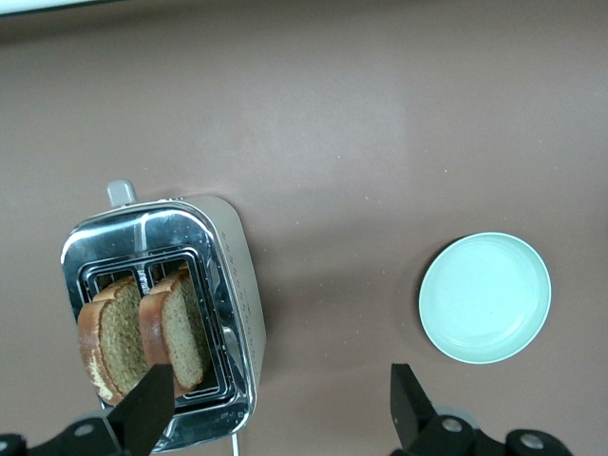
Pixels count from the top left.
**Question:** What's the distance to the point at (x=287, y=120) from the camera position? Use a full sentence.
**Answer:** The camera is separated from the point at (x=287, y=120) by 0.511 meters.

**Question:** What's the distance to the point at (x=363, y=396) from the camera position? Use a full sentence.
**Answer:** The camera is separated from the point at (x=363, y=396) by 0.569 meters.

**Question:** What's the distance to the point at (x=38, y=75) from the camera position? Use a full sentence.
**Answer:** The camera is separated from the point at (x=38, y=75) by 0.489 meters.

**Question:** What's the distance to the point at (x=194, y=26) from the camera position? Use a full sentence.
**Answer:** The camera is separated from the point at (x=194, y=26) by 0.490 meters.

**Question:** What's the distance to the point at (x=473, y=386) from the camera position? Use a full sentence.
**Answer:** The camera is separated from the point at (x=473, y=386) by 0.576 meters.

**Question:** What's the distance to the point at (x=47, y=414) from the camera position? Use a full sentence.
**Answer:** The camera is separated from the point at (x=47, y=414) by 0.548 meters.

